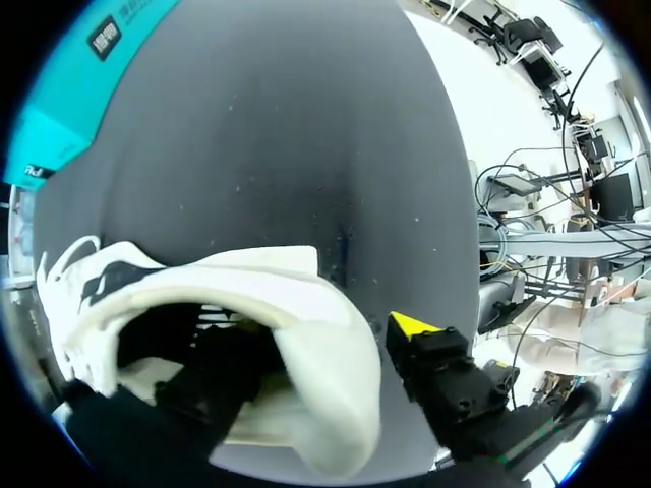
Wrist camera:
**Which is closer to the camera if you compare the point at x=372, y=95 and the point at x=172, y=181?**
Out of the point at x=372, y=95 and the point at x=172, y=181, closest to the camera is the point at x=172, y=181.

**Which is closer to the camera if you compare the point at x=457, y=124 and the point at x=343, y=165?**
Out of the point at x=457, y=124 and the point at x=343, y=165, closest to the camera is the point at x=343, y=165.

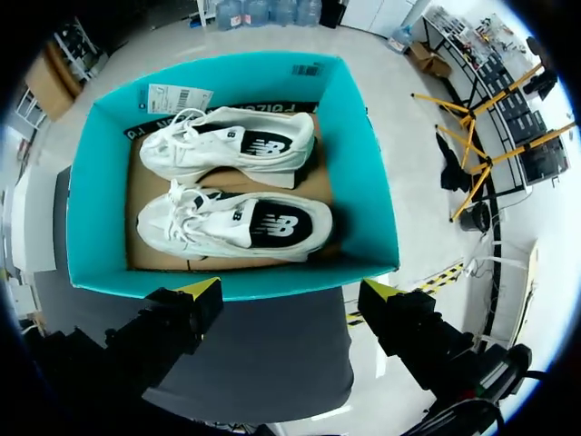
**Which is closer to the camera if you compare the point at x=298, y=219 and the point at x=249, y=297?**
Out of the point at x=298, y=219 and the point at x=249, y=297, closest to the camera is the point at x=249, y=297.

**Which is closer to the camera if you compare the point at x=251, y=371 and the shoe @ x=227, y=222?**
Out of the point at x=251, y=371 and the shoe @ x=227, y=222, closest to the camera is the shoe @ x=227, y=222.

